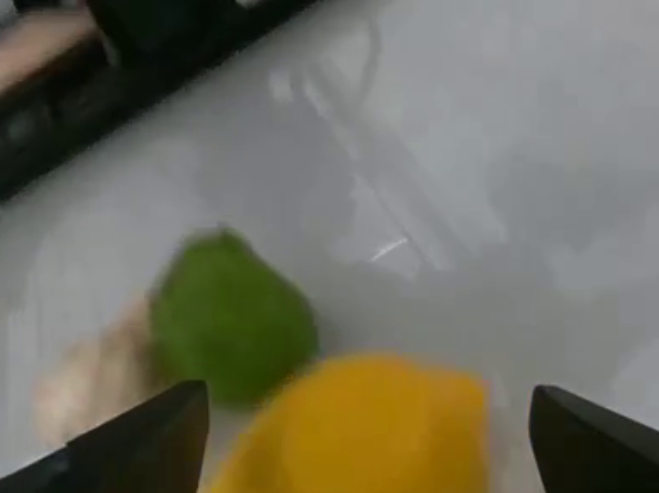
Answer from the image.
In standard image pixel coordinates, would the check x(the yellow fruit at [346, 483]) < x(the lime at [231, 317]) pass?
No

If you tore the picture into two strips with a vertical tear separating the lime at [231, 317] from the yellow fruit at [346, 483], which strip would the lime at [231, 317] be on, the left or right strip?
Left

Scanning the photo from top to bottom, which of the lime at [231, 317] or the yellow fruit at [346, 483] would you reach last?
The yellow fruit

